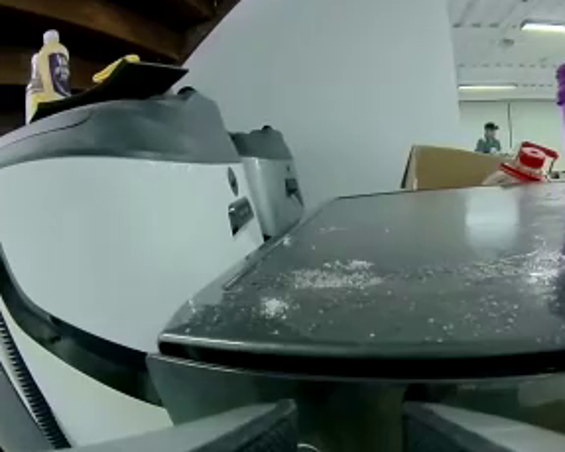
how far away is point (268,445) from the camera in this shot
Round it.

9 cm, roughly.

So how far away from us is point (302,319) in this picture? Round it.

Point (302,319) sits about 14 cm away.

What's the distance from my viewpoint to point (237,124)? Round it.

Approximately 157 cm.

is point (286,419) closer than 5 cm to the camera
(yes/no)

No.

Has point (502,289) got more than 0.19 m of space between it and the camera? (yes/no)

No.

